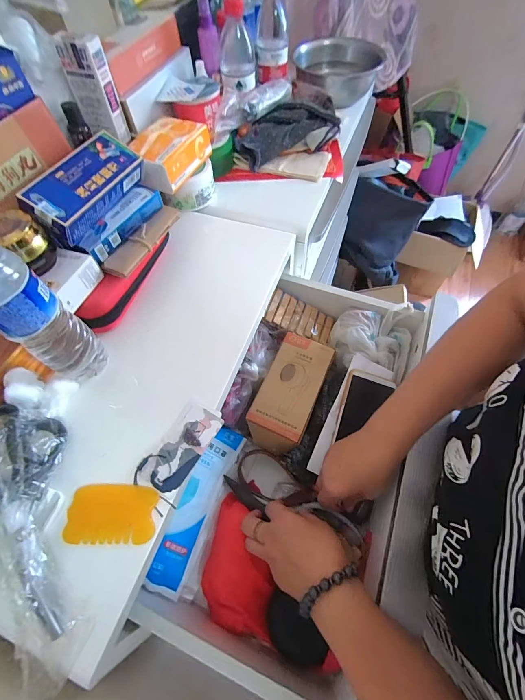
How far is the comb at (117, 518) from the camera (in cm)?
32.5
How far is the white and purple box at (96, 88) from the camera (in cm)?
43.7
